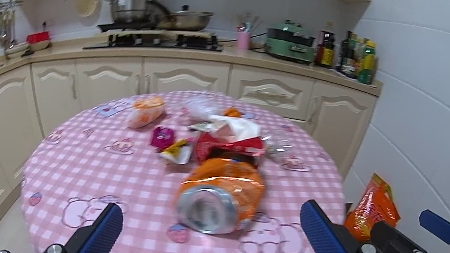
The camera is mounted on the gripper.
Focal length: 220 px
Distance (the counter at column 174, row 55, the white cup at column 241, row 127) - 0.72 metres.
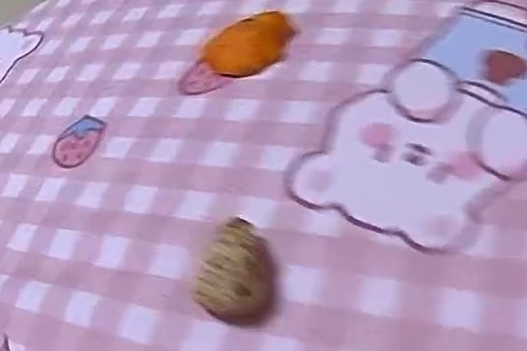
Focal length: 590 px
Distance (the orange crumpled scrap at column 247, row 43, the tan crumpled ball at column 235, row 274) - 0.12 metres.
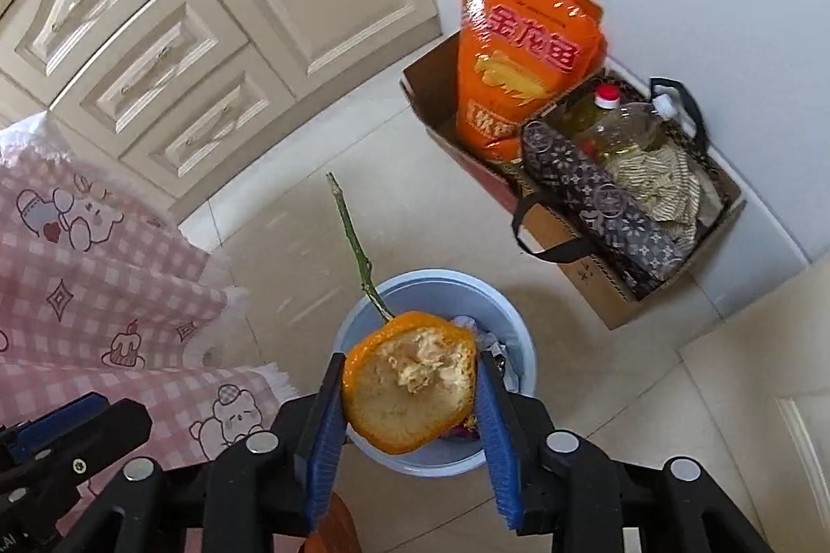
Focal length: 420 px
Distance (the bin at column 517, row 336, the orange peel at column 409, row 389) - 0.39 metres.
